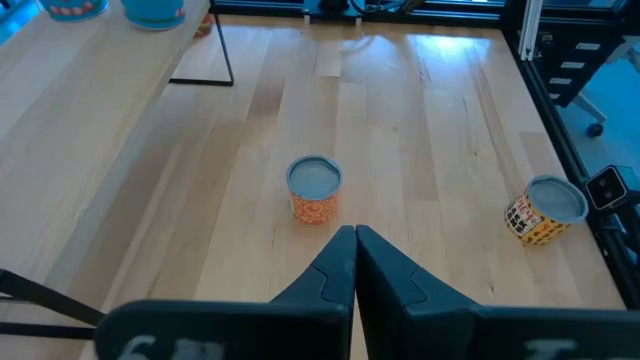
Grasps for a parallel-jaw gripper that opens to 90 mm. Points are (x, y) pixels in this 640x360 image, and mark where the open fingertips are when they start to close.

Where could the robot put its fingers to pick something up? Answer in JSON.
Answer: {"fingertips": [[279, 192], [348, 192]]}

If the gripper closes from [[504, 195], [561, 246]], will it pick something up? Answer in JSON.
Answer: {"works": true}

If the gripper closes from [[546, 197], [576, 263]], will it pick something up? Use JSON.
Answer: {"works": false, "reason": "finger_hits_object"}

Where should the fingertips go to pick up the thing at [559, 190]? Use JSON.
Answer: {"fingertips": [[511, 188], [573, 238]]}

